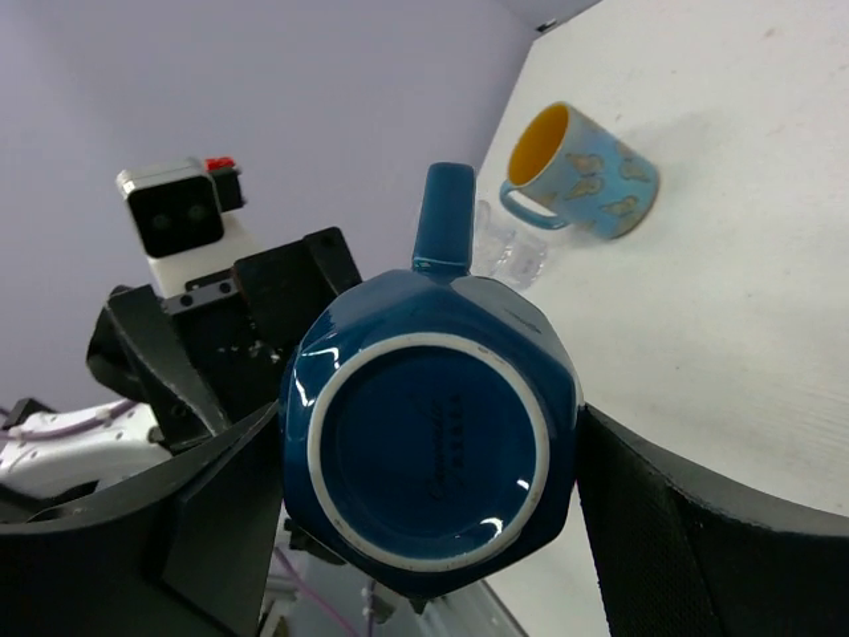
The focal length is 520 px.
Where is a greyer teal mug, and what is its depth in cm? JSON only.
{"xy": [571, 166], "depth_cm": 43.4}
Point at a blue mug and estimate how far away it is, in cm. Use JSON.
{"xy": [431, 390], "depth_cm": 9.8}
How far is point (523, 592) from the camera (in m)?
0.445
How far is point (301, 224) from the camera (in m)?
0.800
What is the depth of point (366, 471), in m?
0.100
